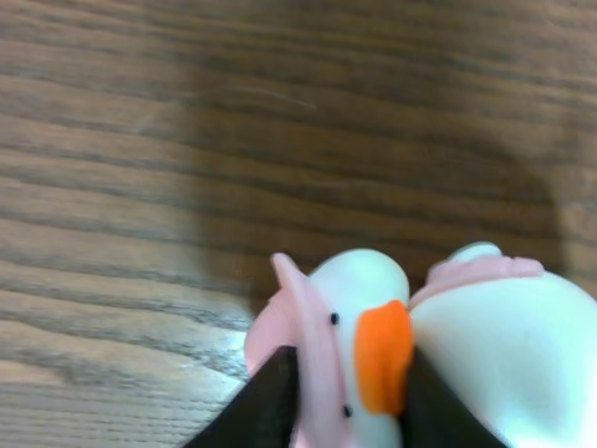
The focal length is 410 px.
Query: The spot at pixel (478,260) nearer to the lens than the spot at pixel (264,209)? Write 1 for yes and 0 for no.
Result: 1
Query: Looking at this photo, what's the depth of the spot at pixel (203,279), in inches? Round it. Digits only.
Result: 5
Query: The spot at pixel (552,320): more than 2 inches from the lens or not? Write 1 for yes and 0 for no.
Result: 1
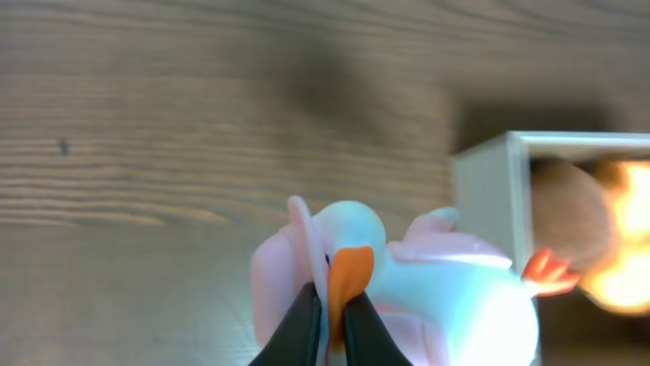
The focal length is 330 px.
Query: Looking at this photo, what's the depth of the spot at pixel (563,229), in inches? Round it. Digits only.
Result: 10
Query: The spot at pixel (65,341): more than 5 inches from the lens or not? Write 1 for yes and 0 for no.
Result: 1
